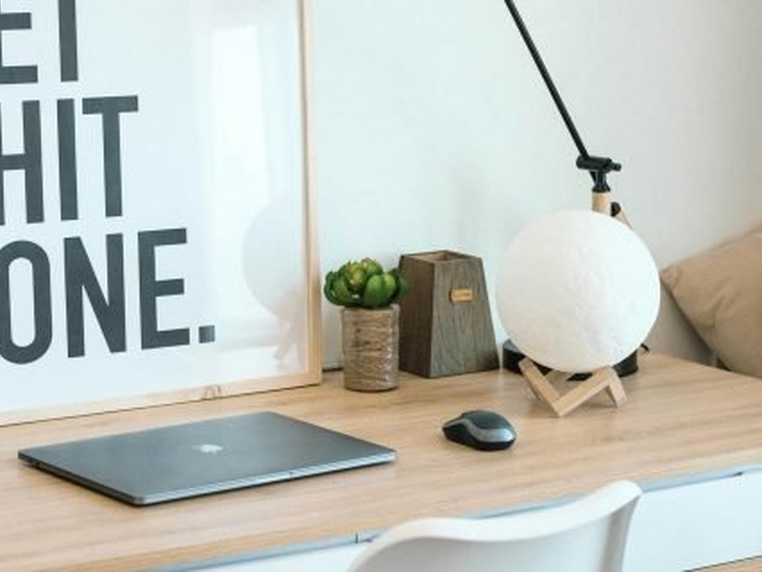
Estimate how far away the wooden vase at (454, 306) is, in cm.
243.2
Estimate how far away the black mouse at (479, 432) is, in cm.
204.7
